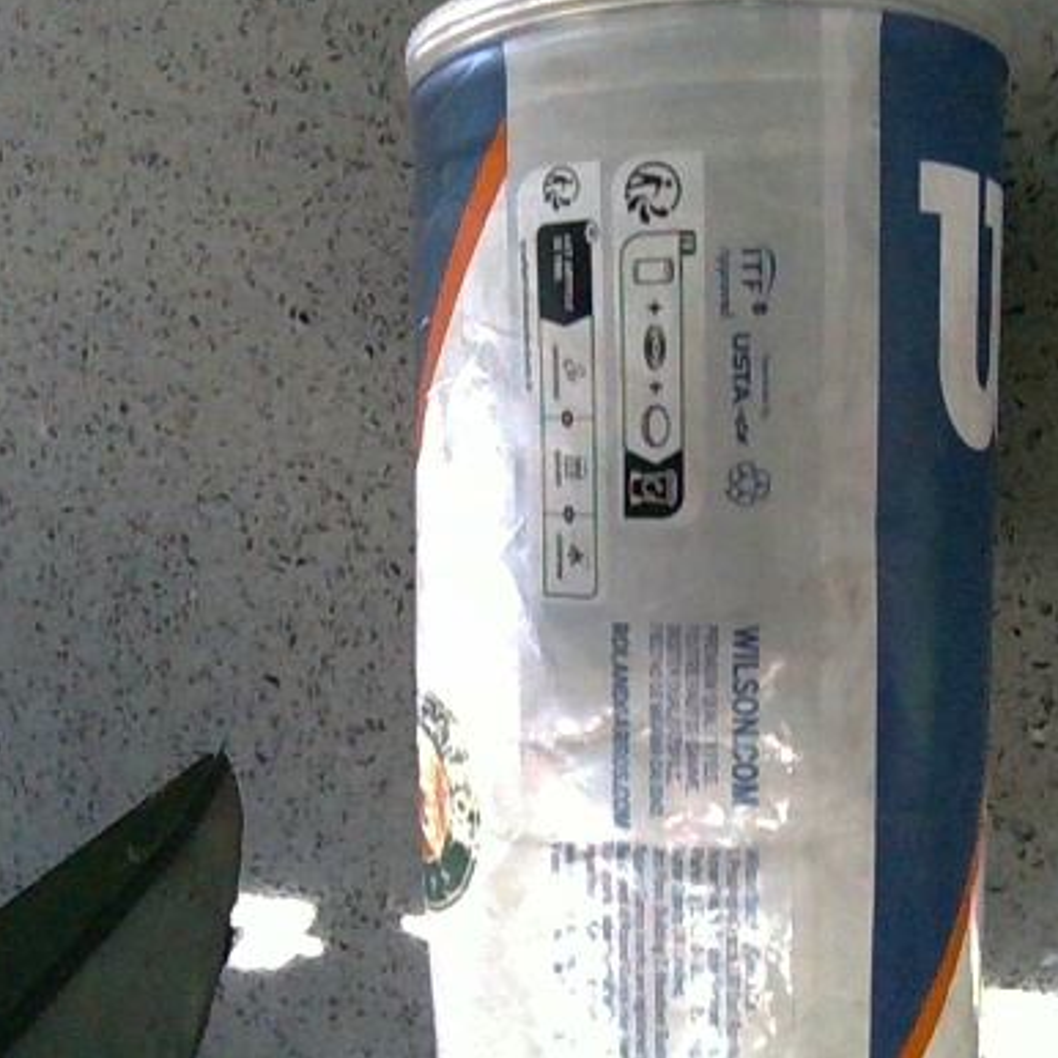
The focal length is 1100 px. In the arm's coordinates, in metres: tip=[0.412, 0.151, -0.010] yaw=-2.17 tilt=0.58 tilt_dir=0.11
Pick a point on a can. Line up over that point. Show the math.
Can: pixel (714, 193)
Going straight down, the gripper lands at: (700, 765)
Gap right in the picture ≈ 0.000 m
Gap up in the picture ≈ 0.055 m
Picture right, in the arm's axes = (cos(yaw), sin(yaw)) = (cos(-2.17), sin(-2.17)) = (-0.564, -0.826)
Picture up, in the arm's axes = (-sin(yaw), cos(yaw)) = (0.826, -0.564)
Move = gap right · picture right + gap up · picture up = 0.000 · (-0.564, -0.826) + 0.055 · (0.826, -0.564) = (0.045, -0.031) m
Goal = tip + move = (0.412, 0.151) + (0.045, -0.031) = (0.457, 0.120) m
Length of the move = √(0.045² + (-0.031)²) = 0.055 m
Lined up to begin with (within 0.02 m)? 0.055 ≥ 0.02, so no
